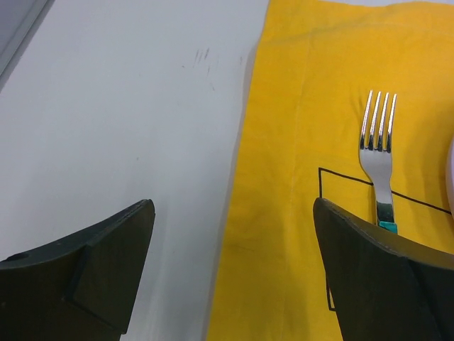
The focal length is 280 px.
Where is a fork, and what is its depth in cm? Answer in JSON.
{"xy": [376, 160], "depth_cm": 20.5}
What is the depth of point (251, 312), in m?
0.16
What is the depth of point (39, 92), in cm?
23.6
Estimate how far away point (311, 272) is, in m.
0.17
